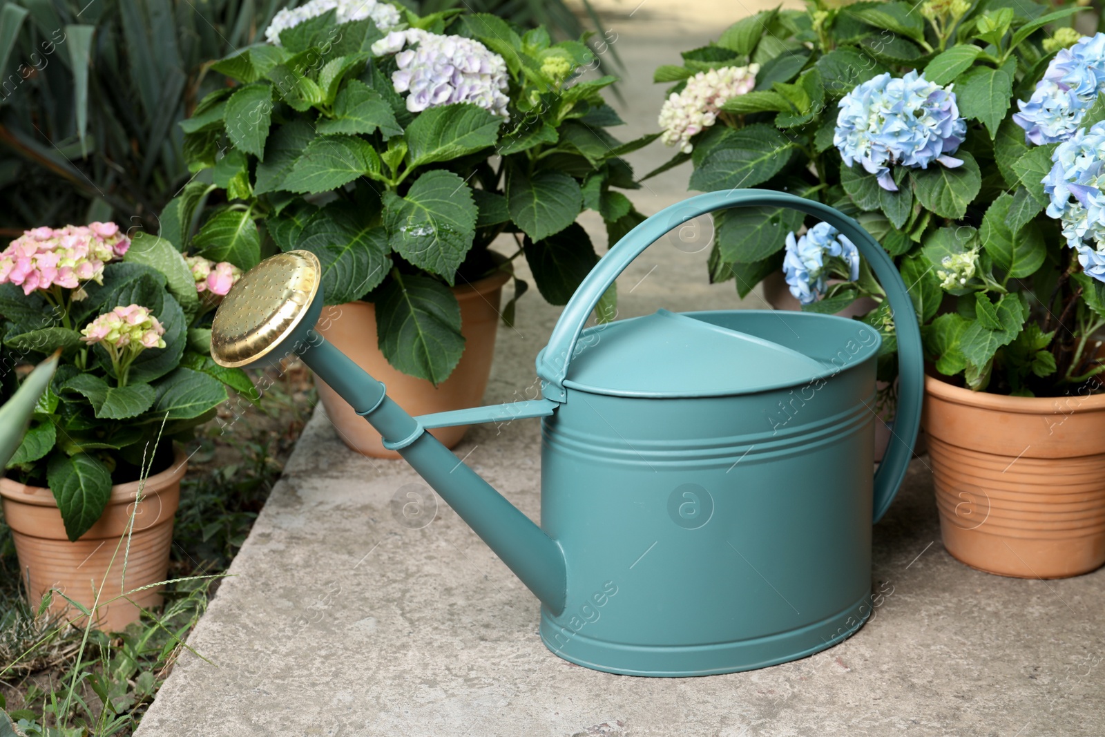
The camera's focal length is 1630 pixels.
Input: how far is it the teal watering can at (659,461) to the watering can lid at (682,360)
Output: About 66 millimeters.
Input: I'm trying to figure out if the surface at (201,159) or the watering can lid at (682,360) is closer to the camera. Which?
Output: The watering can lid at (682,360).
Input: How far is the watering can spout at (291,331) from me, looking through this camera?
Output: About 913 millimeters.
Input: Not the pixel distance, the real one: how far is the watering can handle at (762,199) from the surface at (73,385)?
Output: About 493 millimeters.
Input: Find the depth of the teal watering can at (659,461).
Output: About 1011 millimeters.
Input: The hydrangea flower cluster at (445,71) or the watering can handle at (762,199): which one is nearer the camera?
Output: The watering can handle.
